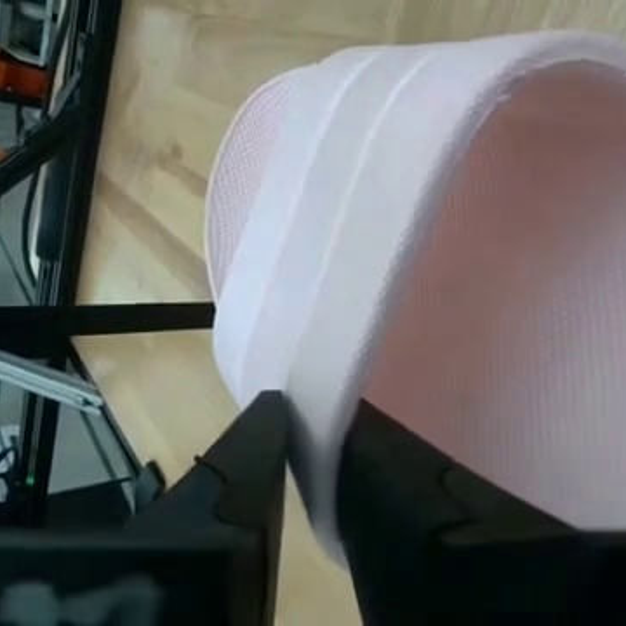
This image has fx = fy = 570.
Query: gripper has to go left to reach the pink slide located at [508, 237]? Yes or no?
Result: No
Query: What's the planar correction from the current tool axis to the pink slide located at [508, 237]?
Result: Right 2.0in / up 1.0in
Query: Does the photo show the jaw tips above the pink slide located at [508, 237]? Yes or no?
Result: No
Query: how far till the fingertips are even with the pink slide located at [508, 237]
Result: Around 1.4in
